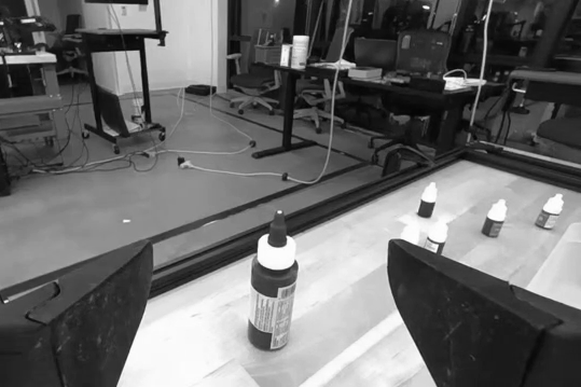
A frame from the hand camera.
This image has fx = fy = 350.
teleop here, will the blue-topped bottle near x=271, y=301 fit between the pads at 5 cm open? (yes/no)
Yes
